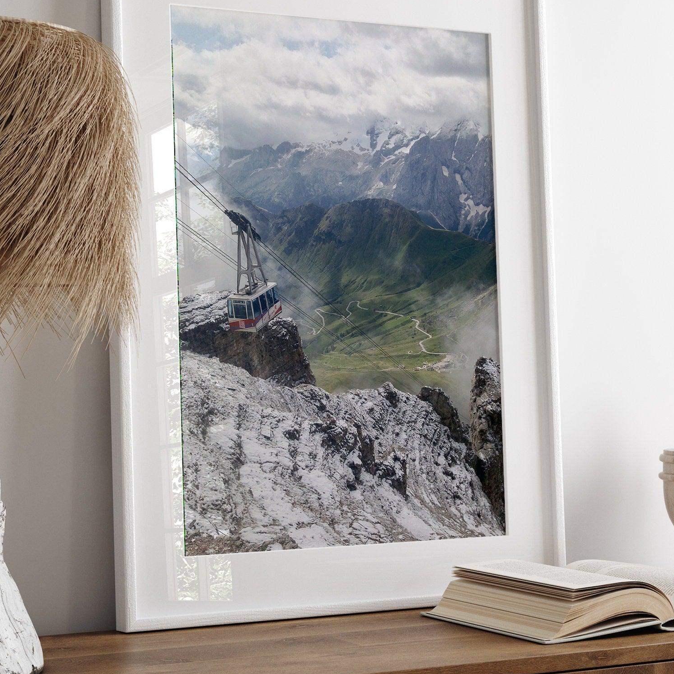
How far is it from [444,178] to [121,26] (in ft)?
1.81

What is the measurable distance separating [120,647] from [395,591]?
438 millimetres

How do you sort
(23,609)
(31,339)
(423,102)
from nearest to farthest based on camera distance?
(23,609)
(31,339)
(423,102)

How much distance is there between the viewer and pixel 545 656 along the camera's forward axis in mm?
1144

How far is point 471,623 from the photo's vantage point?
130cm

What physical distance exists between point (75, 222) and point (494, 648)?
710 mm

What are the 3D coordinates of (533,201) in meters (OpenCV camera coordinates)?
(0.32, -0.22, 1.58)

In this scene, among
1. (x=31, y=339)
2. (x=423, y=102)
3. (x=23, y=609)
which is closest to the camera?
(x=23, y=609)

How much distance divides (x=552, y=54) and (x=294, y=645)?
106 centimetres

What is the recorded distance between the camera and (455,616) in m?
1.33

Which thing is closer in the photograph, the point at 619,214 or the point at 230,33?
the point at 230,33

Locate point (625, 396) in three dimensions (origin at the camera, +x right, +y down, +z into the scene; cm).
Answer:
(50, 10, 166)

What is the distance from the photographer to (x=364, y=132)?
149 cm

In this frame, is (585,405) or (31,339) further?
(585,405)

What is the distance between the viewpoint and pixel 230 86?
1.39 metres

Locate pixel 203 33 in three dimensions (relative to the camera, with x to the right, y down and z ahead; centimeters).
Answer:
(-19, -44, 137)

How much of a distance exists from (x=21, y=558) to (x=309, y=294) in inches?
21.9

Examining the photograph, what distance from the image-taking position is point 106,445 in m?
1.33

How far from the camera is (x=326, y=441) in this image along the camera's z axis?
1.43 m

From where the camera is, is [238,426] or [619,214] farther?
[619,214]

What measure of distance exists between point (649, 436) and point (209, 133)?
92 cm

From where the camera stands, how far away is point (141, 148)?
52.5 inches

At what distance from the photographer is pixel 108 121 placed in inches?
39.5
